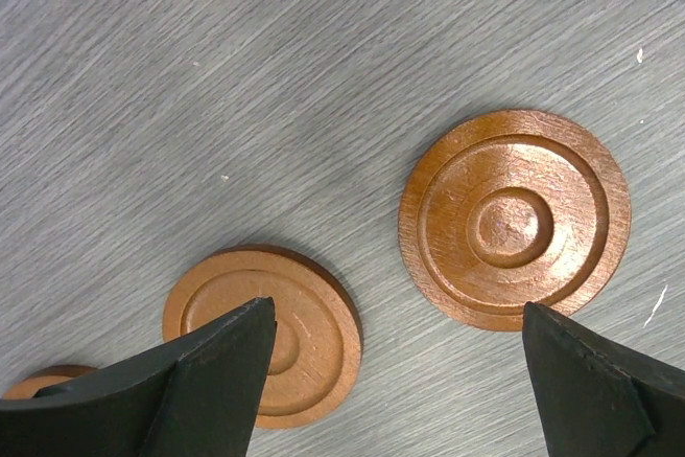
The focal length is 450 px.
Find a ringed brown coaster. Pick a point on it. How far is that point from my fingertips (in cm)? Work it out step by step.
Where the fingertips would meet: pixel (397, 308), depth ≈ 14.9 cm
Ringed brown coaster: pixel (514, 209), depth ≈ 21.7 cm
Forward = object depth - fingertip depth = 21.7 - 14.9 = 6.8 cm
Right of the fingertips ≈ 5.5 cm
Down from the fingertips ≈ -3.9 cm
Straight-line distance = √(forward² + right² + down²) = √(6.8² + 5.5² + (-3.9)²) = 9.6 cm
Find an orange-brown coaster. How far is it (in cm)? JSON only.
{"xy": [246, 272], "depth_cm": 23.3}
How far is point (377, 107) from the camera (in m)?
0.211
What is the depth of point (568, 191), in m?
0.210
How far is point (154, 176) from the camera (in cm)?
22.8
